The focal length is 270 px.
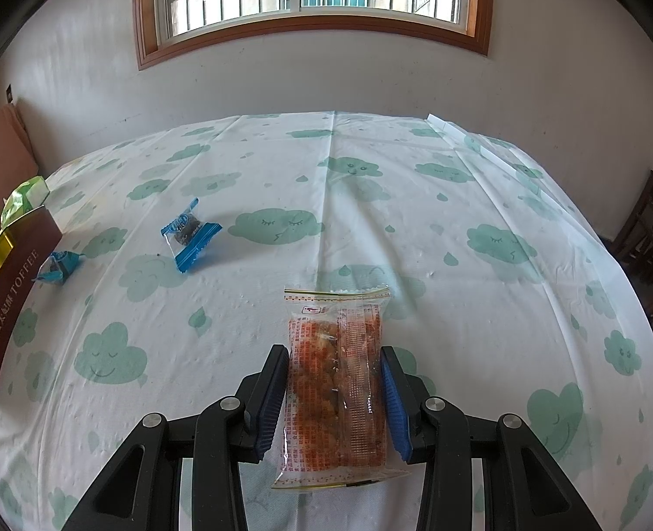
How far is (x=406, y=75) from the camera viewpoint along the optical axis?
82.5 centimetres

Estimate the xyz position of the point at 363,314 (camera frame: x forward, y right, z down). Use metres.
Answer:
(0.124, 0.018, 0.023)

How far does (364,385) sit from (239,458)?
0.187ft

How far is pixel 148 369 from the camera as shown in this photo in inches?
4.64

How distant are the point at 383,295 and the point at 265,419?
0.301 ft

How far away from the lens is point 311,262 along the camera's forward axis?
6.79 inches

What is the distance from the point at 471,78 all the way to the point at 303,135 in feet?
3.121

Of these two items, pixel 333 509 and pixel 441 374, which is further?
pixel 441 374

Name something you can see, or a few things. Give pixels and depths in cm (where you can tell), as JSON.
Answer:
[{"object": "orange snack packet", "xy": [336, 393], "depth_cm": 9.8}, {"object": "toffee tin", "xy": [12, 288]}]

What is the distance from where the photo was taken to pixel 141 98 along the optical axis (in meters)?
0.922

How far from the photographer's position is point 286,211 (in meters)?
0.211

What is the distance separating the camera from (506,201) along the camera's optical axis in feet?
0.784

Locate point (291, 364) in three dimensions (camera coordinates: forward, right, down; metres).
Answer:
(0.108, -0.015, 0.042)

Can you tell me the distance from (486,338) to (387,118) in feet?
1.370

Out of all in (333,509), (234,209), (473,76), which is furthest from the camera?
(473,76)

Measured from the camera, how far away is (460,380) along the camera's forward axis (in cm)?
11.5

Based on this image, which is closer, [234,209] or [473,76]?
[234,209]

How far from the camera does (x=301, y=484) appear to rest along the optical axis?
7.8 cm
